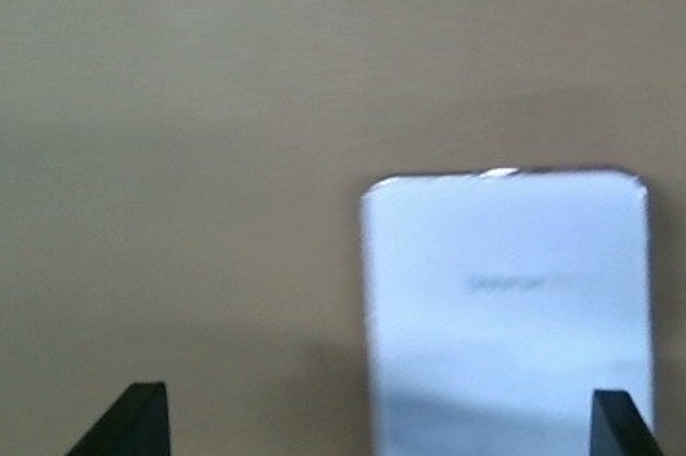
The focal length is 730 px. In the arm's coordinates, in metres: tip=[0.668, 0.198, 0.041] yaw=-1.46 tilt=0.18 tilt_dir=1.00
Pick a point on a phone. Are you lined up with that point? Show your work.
Phone: at (505, 329)
Spot straight below the gripper: (419, 347)
Gap right in the image ≈ 0.026 m
Gap up in the image ≈ 0.006 m
Image right, in the arm's axes = (cos(yaw), sin(yaw)) = (cos(-1.46), sin(-1.46)) = (0.111, -0.994)
Image up, in the arm's axes = (-sin(yaw), cos(yaw)) = (0.994, 0.111)
Move = gap right × image right + gap up × image up = 0.026 × (0.111, -0.994) + 0.006 × (0.994, 0.111) = (0.009, -0.025) m
Target = tip + move = (0.668, 0.198) + (0.009, -0.025) = (0.677, 0.173) m
Length of the move = √(0.009² + (-0.025)²) = 0.027 m
Lined up (within 0.02 m)? 0.027 ≥ 0.02, so no
